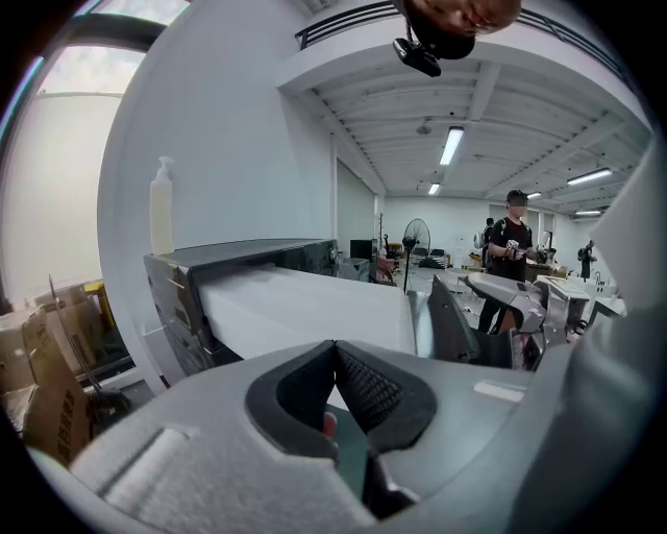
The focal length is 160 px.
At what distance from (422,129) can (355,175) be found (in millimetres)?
1988

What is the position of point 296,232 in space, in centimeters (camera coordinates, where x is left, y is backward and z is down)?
(35.4, -154.0, -33.8)

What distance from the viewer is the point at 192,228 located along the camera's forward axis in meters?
0.72

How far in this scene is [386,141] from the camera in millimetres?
2291

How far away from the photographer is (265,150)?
1.06 metres

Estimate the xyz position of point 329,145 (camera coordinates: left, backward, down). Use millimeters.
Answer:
(26, -1897, -1693)

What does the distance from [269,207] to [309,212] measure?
56.1 cm

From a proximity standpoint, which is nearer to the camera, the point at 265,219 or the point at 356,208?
the point at 265,219

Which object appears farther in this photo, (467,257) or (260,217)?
(467,257)

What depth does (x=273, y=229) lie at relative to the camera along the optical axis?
1276 millimetres

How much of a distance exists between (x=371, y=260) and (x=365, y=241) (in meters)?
0.33

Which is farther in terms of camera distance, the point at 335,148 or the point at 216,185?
the point at 335,148

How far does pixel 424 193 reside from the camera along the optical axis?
4.68 meters

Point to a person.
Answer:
(511, 245)

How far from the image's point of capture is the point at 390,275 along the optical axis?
2.44 meters

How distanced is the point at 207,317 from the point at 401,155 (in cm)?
388.4

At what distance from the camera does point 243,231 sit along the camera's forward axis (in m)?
1.03

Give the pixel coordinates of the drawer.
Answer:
(302,309)

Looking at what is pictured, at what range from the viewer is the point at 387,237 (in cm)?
511.9
